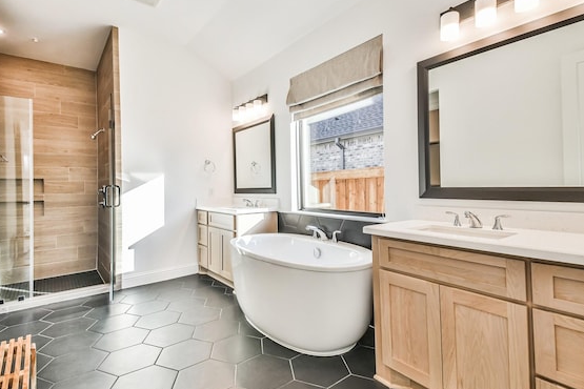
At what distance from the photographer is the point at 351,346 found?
81.9 inches

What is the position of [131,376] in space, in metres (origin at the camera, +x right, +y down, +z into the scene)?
(-0.96, 1.08, 1.81)

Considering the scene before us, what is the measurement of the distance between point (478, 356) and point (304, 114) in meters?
2.44

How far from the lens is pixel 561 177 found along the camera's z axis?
153cm

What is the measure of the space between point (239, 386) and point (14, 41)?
4.31 metres

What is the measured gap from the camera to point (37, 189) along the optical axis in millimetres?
3769

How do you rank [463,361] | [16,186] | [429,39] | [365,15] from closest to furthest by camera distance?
[463,361] → [429,39] → [365,15] → [16,186]

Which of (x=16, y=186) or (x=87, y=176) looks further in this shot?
(x=87, y=176)

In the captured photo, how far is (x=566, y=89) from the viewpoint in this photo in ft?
4.94

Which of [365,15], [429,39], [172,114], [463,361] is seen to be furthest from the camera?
[172,114]

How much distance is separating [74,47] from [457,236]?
4.51 m

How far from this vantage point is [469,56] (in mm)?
1839

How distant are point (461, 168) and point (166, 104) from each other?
328 cm

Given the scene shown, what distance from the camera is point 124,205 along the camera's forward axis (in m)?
3.39

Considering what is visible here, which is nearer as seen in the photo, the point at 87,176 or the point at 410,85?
the point at 410,85

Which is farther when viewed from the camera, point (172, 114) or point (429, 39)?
point (172, 114)

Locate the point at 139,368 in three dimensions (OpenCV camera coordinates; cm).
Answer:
(-95, 108, 189)

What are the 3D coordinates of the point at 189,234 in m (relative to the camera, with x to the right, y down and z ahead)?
(-1.30, 0.51, 3.87)

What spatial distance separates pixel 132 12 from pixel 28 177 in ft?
6.59

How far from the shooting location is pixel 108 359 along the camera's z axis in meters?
2.00

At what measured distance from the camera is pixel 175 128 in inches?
148

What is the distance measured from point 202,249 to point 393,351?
8.90ft

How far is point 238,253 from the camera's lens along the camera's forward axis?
2.35 m
